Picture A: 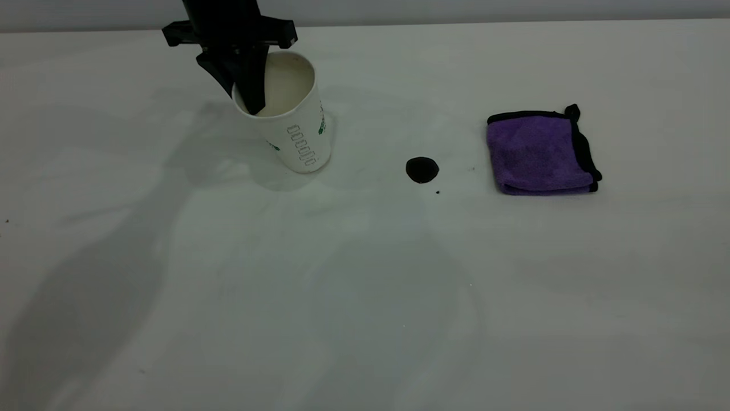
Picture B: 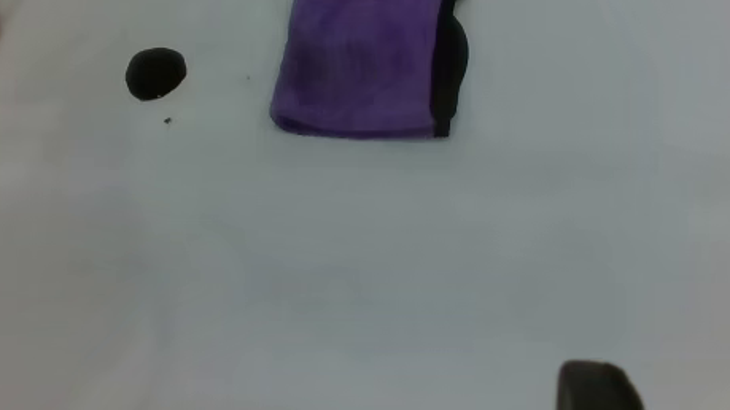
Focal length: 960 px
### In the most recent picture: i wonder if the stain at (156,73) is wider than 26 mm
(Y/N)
Y

